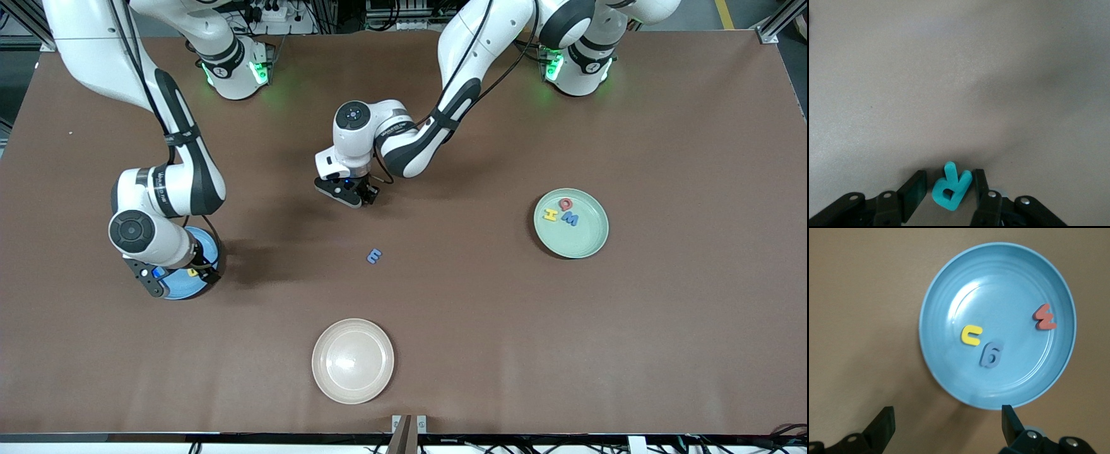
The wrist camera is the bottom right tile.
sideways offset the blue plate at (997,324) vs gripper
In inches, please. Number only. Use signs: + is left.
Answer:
-2.3
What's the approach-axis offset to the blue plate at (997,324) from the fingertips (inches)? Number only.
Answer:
3.2
